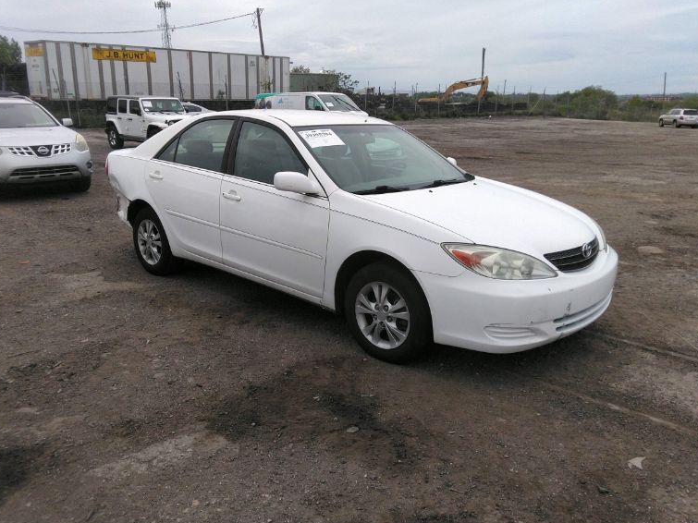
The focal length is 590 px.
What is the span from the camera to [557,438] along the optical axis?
319cm

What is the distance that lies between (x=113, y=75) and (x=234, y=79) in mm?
7802

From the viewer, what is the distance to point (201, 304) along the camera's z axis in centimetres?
514

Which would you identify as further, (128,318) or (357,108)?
(357,108)

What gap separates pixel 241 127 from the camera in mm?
4889

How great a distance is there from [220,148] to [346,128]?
1.09 meters

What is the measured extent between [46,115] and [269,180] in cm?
809

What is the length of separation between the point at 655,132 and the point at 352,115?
34.3 m

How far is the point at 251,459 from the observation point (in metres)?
2.99

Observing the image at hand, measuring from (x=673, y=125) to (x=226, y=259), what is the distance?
45907 mm

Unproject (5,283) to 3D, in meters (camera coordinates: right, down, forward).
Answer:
(-3.34, 0.21, 5.69)

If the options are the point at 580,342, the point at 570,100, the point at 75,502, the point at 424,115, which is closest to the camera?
the point at 75,502

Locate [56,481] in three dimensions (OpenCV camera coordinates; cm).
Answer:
(-140, 106, 282)

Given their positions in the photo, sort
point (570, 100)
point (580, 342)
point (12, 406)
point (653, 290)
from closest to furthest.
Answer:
point (12, 406), point (580, 342), point (653, 290), point (570, 100)

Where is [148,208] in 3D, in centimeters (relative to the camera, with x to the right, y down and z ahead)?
(-195, -52, 571)

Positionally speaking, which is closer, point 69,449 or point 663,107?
point 69,449

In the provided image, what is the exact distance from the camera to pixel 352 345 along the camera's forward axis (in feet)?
14.2

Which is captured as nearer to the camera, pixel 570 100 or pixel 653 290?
pixel 653 290

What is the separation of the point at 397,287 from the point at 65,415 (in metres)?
2.12

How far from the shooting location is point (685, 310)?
16.8 feet

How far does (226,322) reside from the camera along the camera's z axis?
15.6ft

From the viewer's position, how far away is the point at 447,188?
14.7ft

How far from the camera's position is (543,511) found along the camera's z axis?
8.63ft
